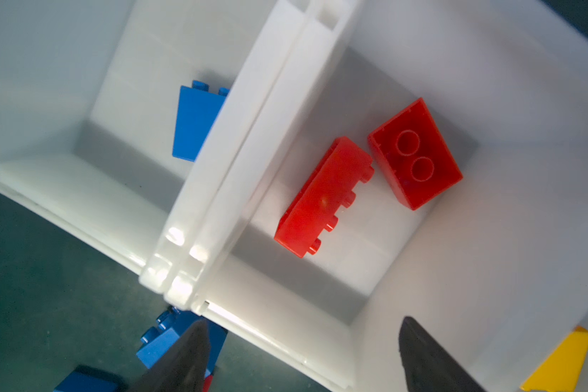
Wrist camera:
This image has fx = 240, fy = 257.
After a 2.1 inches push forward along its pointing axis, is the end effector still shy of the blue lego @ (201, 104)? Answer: Yes
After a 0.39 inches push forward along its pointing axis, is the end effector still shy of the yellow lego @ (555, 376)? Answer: Yes
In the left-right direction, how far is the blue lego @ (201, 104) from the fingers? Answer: Left: 0.053 metres
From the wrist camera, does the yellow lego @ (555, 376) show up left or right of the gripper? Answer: Right
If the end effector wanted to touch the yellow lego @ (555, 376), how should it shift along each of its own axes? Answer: Right: 0.158 metres, down: 0.068 metres, forward: 0.021 metres
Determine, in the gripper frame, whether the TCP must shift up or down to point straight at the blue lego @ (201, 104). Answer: Up
